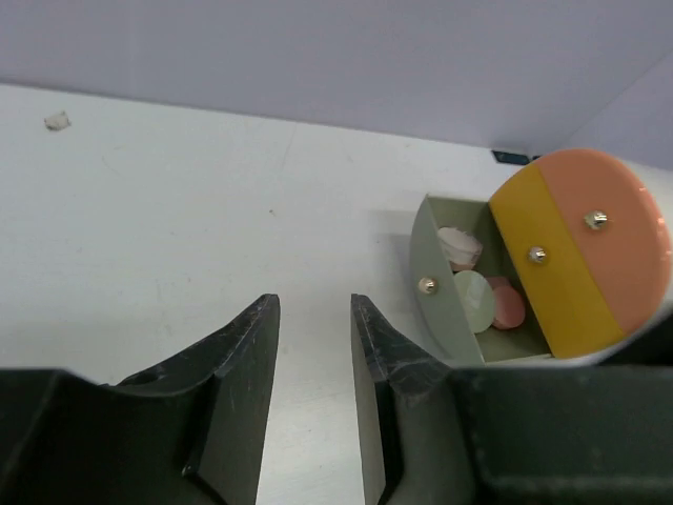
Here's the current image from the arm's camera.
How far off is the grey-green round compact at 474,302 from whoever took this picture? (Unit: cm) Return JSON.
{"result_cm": 49.5}
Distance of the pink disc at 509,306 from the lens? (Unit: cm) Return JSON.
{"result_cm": 49.9}
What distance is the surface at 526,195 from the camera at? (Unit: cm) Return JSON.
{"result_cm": 49.8}
